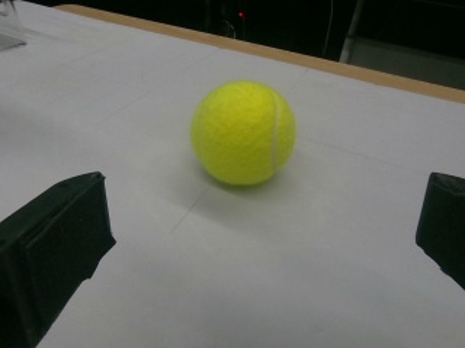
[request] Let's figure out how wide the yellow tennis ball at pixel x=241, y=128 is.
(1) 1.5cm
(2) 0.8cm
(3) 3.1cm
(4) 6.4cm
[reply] 4
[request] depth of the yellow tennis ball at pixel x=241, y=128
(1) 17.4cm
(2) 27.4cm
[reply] 1
